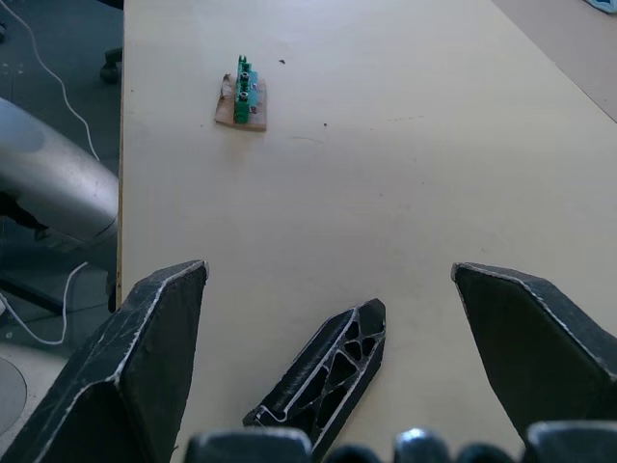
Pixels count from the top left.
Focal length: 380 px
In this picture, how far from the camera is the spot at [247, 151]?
21.0cm

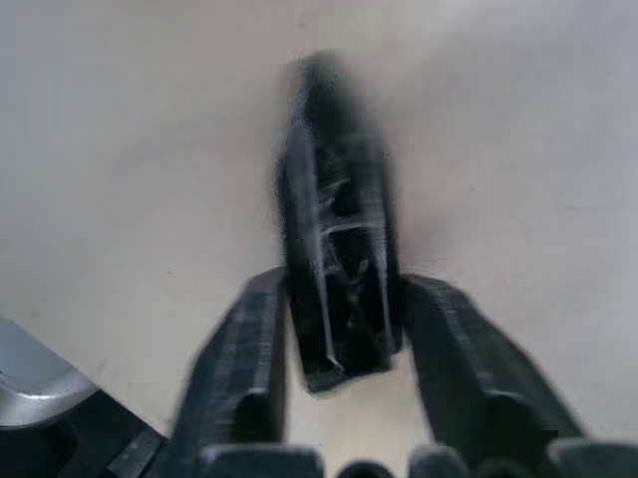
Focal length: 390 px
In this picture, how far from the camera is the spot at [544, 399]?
6.2cm

